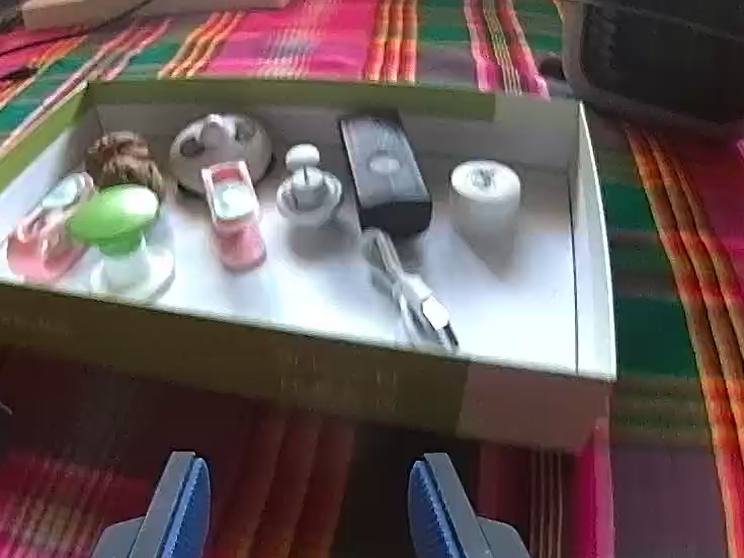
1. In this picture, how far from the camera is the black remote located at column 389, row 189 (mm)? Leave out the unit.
219
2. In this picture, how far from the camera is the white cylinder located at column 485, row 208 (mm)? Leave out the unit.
218
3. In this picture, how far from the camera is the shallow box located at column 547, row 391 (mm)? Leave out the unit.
146
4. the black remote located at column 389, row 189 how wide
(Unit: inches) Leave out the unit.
1.0
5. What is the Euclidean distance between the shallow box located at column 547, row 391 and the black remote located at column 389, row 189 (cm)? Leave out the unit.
10.1
